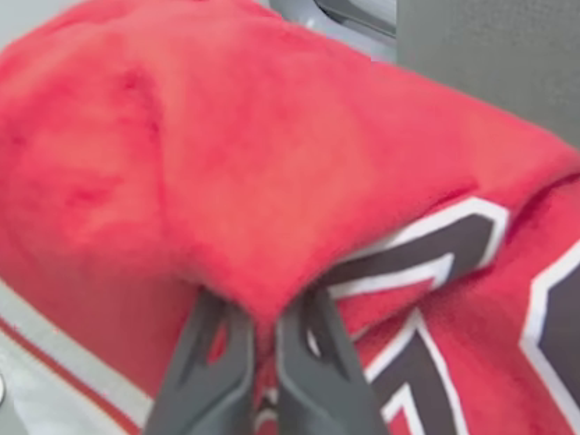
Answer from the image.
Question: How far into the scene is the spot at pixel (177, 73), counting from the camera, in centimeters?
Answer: 10.0 centimeters

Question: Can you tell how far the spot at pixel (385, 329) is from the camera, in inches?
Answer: 4.1 inches

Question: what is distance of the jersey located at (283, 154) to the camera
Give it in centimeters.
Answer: 9.7 centimeters

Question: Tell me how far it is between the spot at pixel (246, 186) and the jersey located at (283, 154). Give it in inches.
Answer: 0.3 inches

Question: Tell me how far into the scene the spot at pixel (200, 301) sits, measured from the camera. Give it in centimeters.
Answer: 8.8 centimeters

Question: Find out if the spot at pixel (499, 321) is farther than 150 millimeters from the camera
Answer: No

